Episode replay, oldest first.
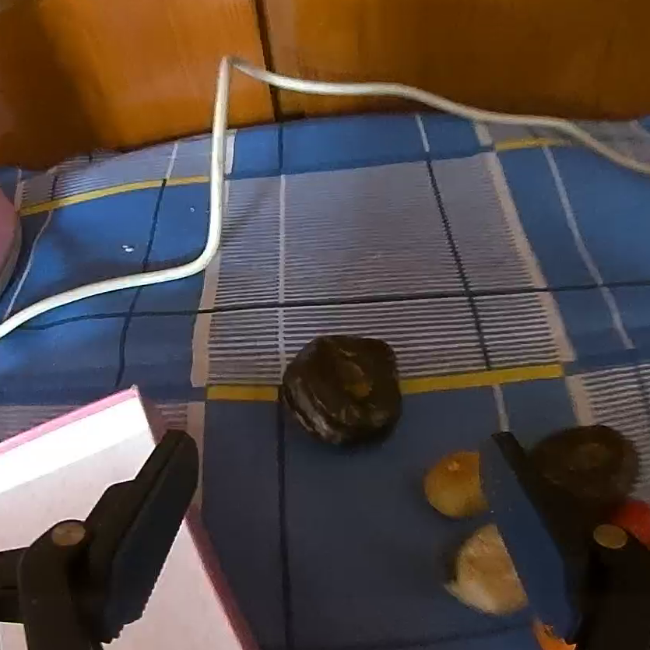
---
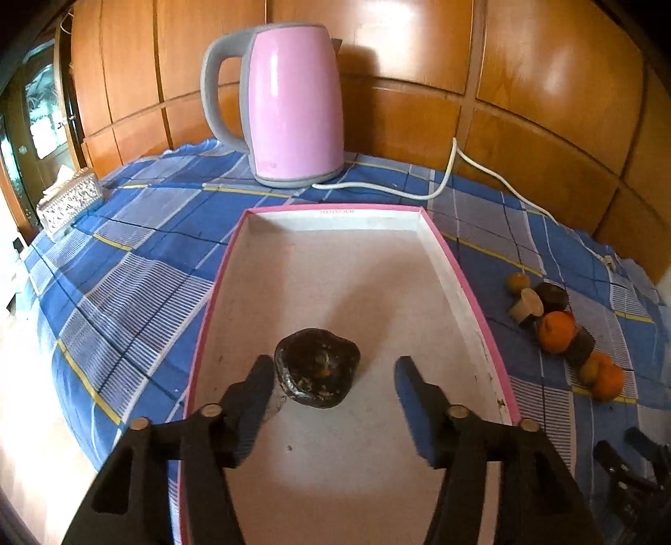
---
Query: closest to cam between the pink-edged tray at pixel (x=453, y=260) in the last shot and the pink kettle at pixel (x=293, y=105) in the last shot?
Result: The pink-edged tray
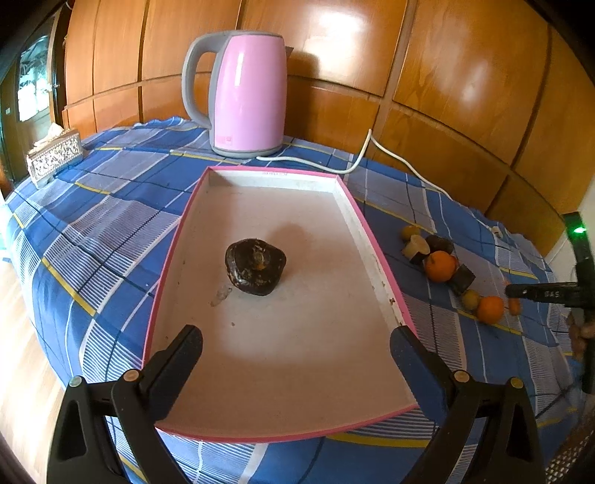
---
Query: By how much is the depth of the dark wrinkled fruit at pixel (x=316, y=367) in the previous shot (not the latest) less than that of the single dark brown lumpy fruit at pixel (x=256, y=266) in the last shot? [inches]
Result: 1.5 in
